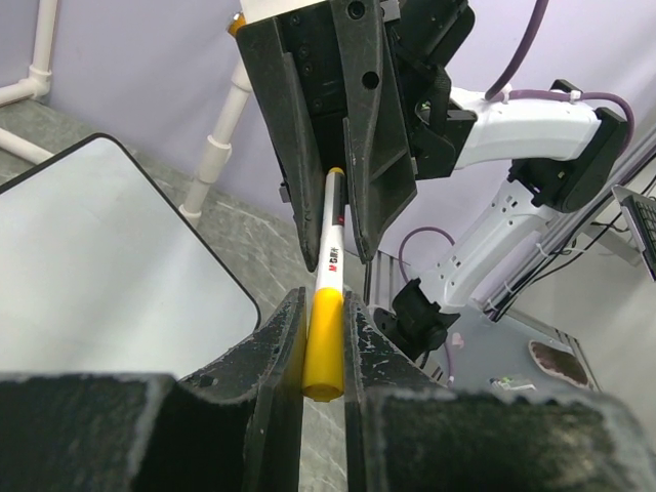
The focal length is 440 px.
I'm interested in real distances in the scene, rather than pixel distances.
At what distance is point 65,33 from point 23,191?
549 millimetres

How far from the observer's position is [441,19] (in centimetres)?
27.8

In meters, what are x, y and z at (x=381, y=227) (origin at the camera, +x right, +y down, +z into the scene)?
(0.025, -0.009, 0.202)

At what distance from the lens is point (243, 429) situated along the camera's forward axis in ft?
0.170

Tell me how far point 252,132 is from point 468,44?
0.408 metres

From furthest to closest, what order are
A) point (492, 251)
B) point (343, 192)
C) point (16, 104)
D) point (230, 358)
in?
1. point (16, 104)
2. point (492, 251)
3. point (343, 192)
4. point (230, 358)

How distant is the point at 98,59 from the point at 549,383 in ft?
3.424

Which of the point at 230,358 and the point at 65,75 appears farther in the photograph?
the point at 65,75

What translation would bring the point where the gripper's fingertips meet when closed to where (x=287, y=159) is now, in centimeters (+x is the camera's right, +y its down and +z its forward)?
(-1.8, -5.7, 4.7)

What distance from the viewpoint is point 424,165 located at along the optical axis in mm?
340

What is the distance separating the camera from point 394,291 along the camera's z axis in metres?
0.859

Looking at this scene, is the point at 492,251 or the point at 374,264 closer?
the point at 492,251

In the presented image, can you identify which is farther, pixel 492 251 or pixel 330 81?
pixel 492 251

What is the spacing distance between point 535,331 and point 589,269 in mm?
237

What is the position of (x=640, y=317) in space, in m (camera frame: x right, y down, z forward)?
(0.860, 0.196, 1.170)

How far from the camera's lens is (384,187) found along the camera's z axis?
221mm

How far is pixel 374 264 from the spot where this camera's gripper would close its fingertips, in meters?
0.755

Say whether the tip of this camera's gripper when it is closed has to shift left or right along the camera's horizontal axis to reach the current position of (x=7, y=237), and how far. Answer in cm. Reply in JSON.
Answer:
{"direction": "left", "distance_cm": 25.4}

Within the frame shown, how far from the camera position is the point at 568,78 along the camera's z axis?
2.409 feet

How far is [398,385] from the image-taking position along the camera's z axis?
0.238 feet

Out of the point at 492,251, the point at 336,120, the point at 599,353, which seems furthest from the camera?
the point at 599,353

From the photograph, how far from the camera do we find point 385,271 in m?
0.902

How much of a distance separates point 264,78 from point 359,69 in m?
0.045

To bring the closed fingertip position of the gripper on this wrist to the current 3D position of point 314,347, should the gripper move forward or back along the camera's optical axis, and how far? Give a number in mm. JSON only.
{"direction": "back", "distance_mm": 23}

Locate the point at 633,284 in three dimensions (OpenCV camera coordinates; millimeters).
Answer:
(797, 100, 1108)

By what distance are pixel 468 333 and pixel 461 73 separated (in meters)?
0.484

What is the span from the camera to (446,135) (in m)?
0.345
